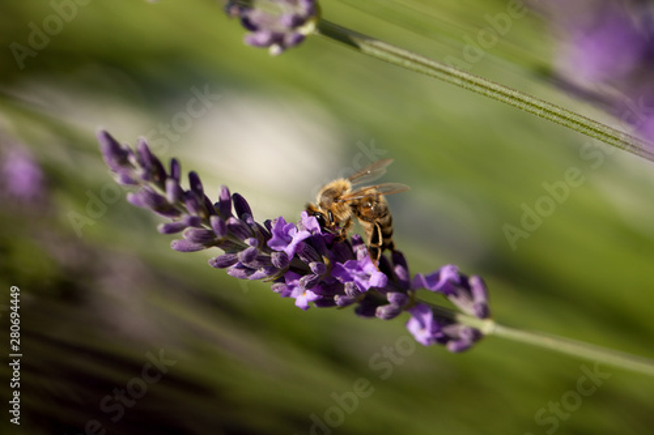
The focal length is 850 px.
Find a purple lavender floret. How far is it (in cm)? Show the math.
Position in the image: (294, 251)
Edge pixels: (106, 162), (480, 332)
Apparent size = sqrt((480 - 106)**2 + (332 - 162)**2) = 411 px
True size ~ 5.1 cm
Depth = focal length * true size / apparent size = 850 * 5.1 / 411 = 10.5 cm
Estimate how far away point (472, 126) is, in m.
0.166
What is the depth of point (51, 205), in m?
0.151
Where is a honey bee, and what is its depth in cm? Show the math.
Position in the image: (359, 207)
Edge pixels: (322, 188), (391, 225)
Apparent size = sqrt((391 - 322)**2 + (225 - 188)**2) = 78 px
True size ~ 1.1 cm
Depth = focal length * true size / apparent size = 850 * 1.1 / 78 = 12.0 cm
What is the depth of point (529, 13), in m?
0.145
